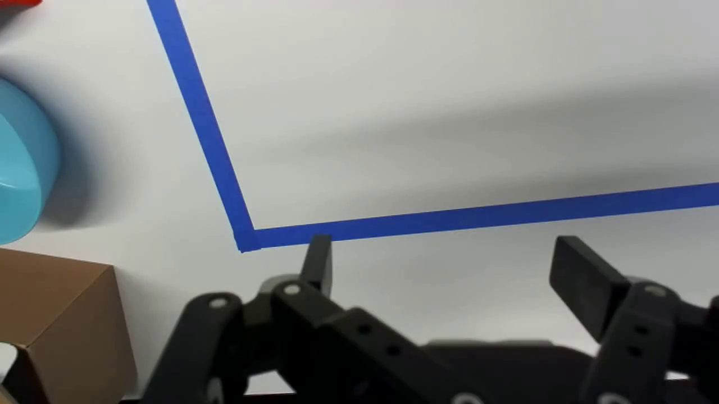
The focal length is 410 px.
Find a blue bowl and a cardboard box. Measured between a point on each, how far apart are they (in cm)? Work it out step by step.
Blue bowl: at (39, 141), depth ~ 34.4 cm
Cardboard box: at (83, 337), depth ~ 41.4 cm
Offset across the image ~ 18.7 cm
Depth offset = 41.4 - 34.4 = 7.0 cm
Total distance = sqrt(offset across the image**2 + depth offset**2) = sqrt(18.7**2 + 7.0**2) = 20.0 cm
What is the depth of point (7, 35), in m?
0.338
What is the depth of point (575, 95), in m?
0.319
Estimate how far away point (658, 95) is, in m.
0.314
